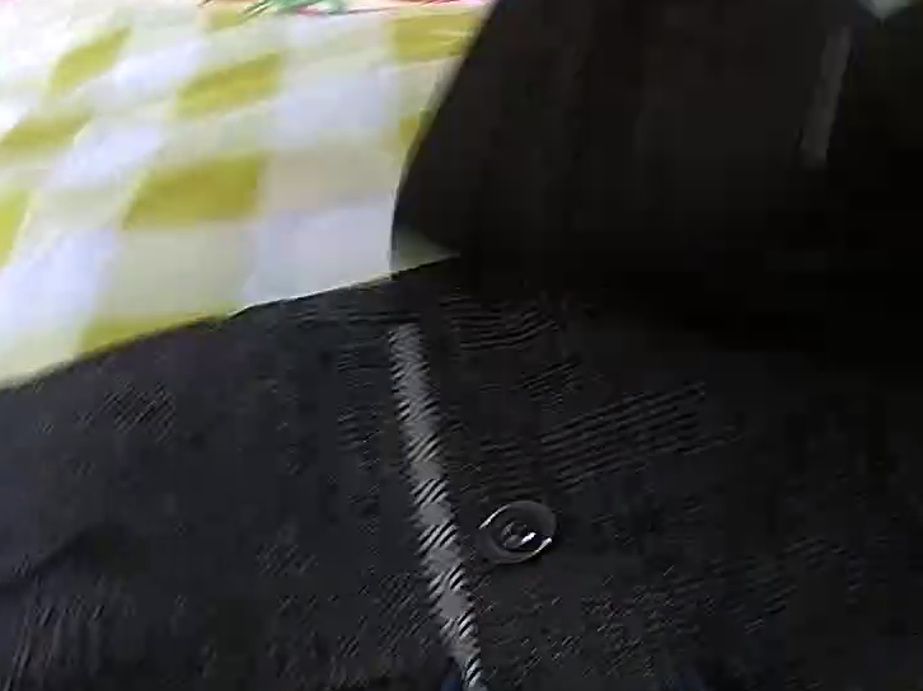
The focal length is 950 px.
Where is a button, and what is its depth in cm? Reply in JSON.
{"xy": [515, 534], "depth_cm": 16.4}
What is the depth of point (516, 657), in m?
0.150
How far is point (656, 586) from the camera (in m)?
0.156
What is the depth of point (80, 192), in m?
0.360
